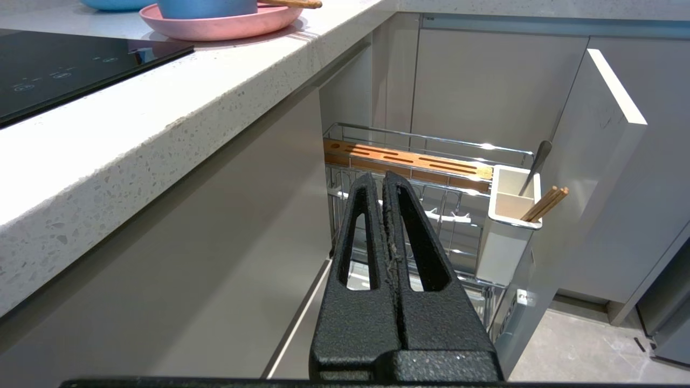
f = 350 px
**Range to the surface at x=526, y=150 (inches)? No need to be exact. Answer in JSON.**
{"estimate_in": 31}

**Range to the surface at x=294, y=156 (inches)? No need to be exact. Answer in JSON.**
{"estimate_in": 18}

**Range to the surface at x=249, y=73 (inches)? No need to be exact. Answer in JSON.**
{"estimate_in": 12}

